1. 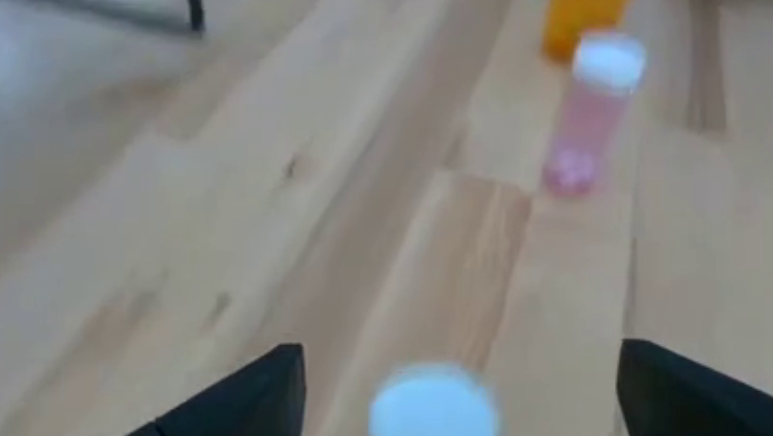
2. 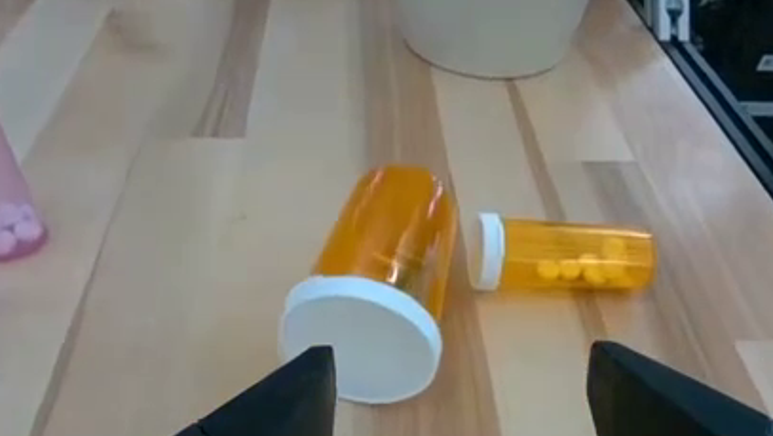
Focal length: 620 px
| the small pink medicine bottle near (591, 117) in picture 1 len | 6.9 cm |
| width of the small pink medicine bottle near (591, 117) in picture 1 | 2.3 cm |
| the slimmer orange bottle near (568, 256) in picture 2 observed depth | 21.2 cm |
